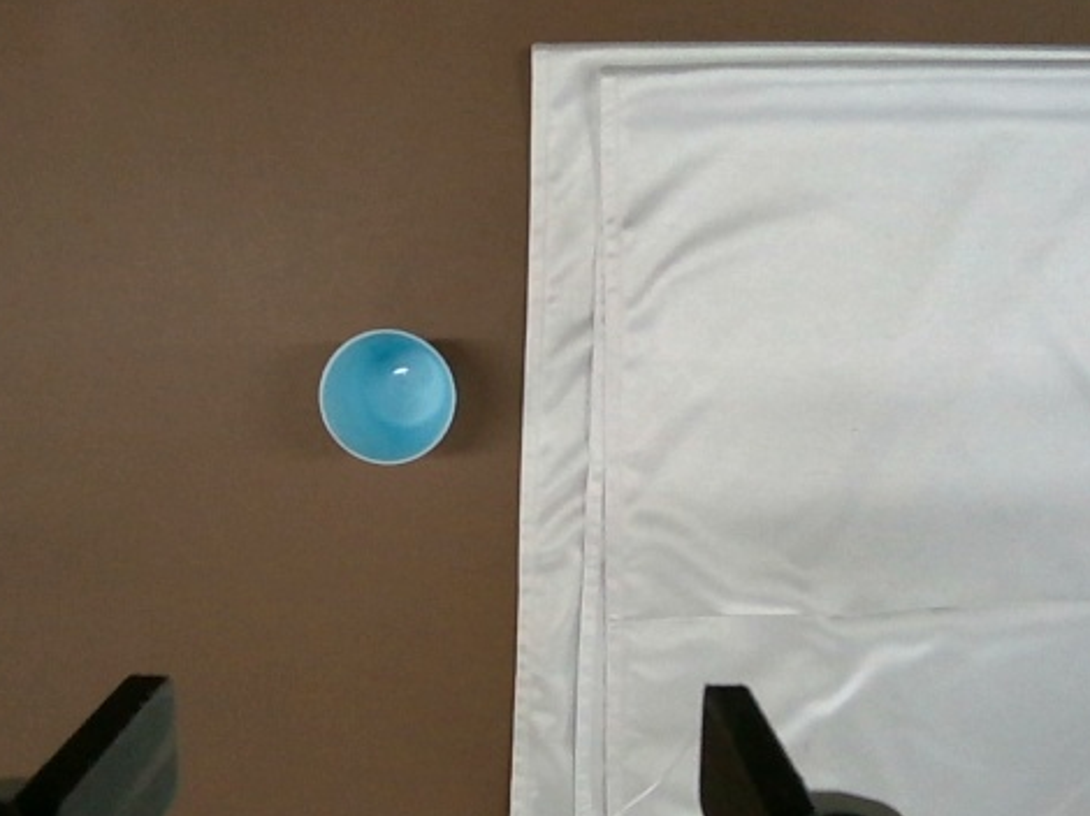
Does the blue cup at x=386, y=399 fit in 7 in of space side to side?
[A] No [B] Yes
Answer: B
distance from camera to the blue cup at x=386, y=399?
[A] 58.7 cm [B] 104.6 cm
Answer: A
